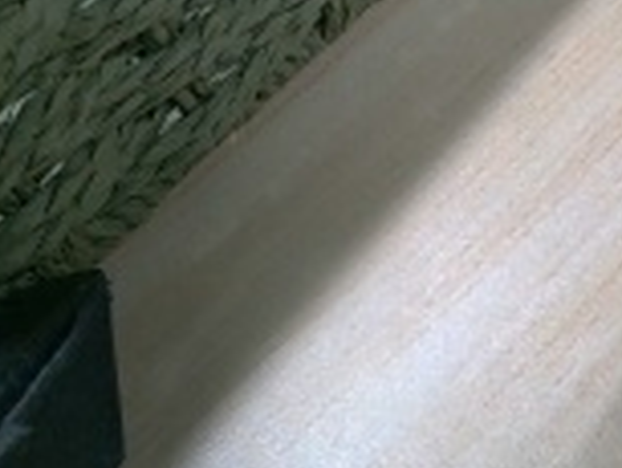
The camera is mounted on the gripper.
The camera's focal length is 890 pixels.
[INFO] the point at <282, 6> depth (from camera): 117 millimeters
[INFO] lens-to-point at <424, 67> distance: 131 millimeters
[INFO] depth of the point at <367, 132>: 125 millimeters
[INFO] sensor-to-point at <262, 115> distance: 126 millimeters
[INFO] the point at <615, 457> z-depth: 99 millimeters
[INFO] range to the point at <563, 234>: 115 millimeters
